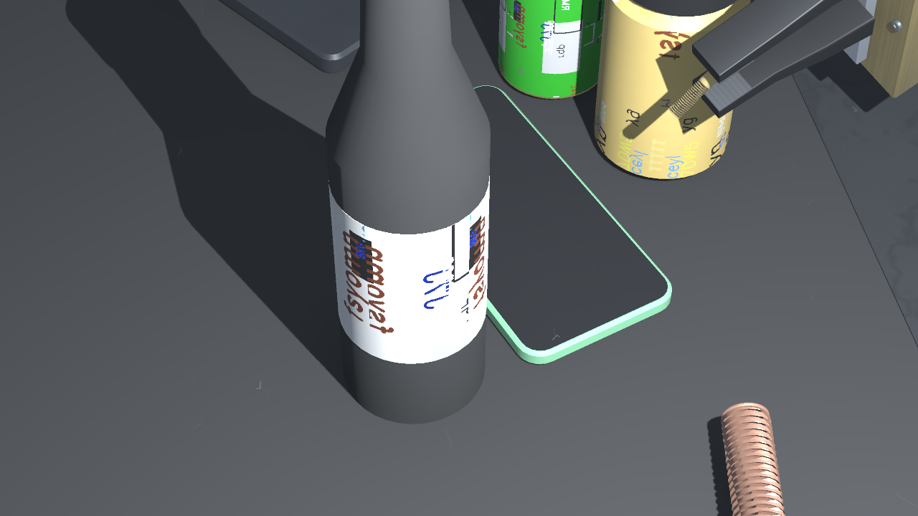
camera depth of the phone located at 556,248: 76.1 cm
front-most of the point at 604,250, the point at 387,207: the point at 387,207
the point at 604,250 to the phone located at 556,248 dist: 2.2 cm
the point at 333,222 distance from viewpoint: 64.5 cm
